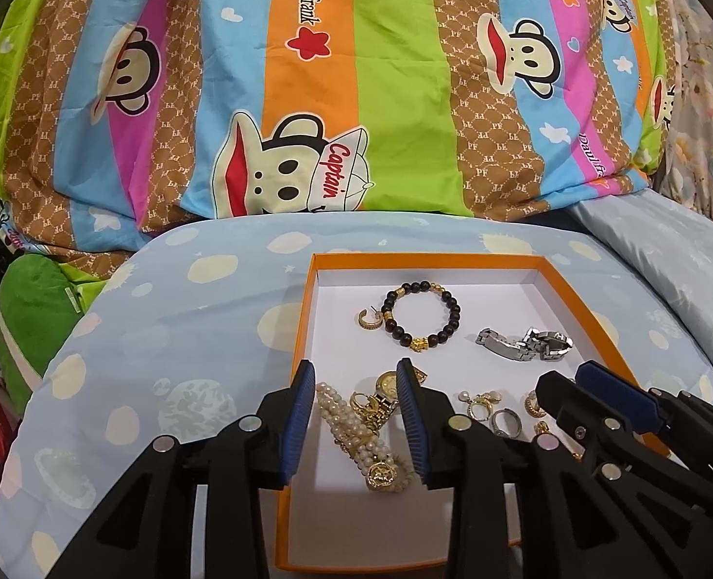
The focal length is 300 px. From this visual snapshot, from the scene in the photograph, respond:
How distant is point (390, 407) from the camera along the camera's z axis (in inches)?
5.75

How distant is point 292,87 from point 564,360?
0.432 m

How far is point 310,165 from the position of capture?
0.364 m

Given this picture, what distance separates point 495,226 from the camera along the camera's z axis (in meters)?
0.343

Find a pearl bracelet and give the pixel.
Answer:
[354,435]

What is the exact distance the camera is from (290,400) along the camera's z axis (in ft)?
0.300

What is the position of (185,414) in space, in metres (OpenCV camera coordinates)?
(-0.100, 0.073, 0.144)

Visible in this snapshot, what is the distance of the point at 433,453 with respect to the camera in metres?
0.070

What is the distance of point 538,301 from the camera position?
226 mm

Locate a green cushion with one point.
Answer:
(34, 323)

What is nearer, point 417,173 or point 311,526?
point 311,526

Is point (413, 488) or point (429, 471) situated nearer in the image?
point (429, 471)

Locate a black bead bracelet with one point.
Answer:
[451, 309]

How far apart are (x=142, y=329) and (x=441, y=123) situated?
442 millimetres

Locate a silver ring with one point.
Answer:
(505, 421)

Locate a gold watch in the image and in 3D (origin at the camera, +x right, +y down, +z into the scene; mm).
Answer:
(386, 391), at (16, 53, 149)

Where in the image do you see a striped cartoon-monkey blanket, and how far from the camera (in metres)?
[354,95], 0.357 metres

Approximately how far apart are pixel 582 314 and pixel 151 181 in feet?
1.849

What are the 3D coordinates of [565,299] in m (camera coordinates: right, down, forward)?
(0.170, 0.008, 0.201)

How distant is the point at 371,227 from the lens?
0.326 meters

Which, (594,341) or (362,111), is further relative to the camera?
(362,111)

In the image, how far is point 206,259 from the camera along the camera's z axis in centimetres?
27.4

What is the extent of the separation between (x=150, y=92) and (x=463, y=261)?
0.584 meters
